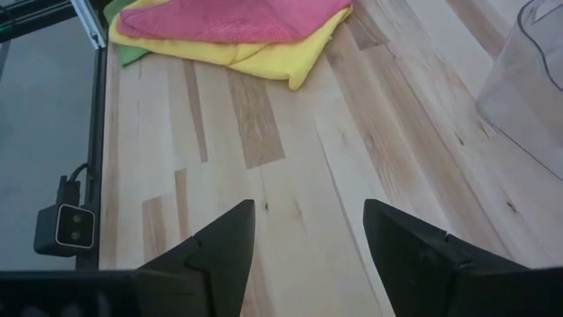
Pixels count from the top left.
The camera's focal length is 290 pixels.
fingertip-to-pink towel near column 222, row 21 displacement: Left: 9.5 cm, up: 9.7 cm, forward: 33.9 cm
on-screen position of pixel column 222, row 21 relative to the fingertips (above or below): Above
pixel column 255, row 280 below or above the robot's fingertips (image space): Below
